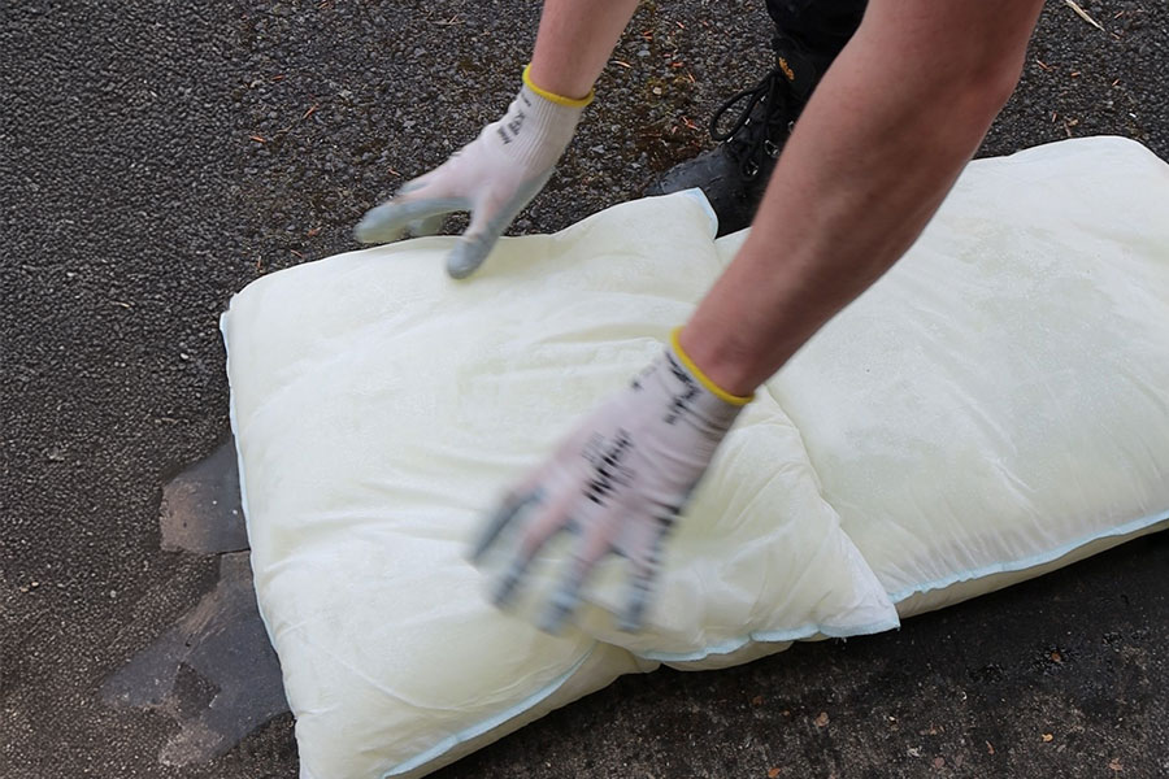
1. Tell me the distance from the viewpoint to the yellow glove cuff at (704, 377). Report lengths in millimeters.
Depth: 970 millimeters.
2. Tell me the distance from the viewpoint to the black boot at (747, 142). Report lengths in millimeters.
Depth: 1588 millimeters.
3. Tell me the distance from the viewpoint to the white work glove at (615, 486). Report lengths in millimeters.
Depth: 1008 millimeters.
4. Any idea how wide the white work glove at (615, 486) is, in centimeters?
About 9.7 centimeters.
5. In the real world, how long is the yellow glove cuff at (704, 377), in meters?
Around 0.065 meters, longest side.
